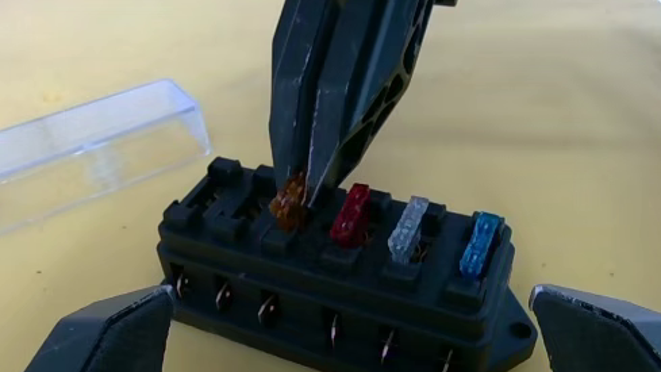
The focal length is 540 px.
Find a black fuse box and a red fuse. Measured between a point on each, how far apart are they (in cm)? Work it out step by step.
Black fuse box: pixel (421, 333), depth ≈ 13.6 cm
Red fuse: pixel (352, 221), depth ≈ 14.4 cm
Difference across the image ≈ 3.4 cm
Depth difference = 14.4 - 13.6 = 0.8 cm
Total distance = sqrt(difference across the image^2 + depth difference^2) = sqrt(3.4^2 + 0.8^2) = 3.5 cm
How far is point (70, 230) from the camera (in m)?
0.209
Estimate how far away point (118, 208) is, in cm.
21.6
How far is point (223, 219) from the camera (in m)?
0.153
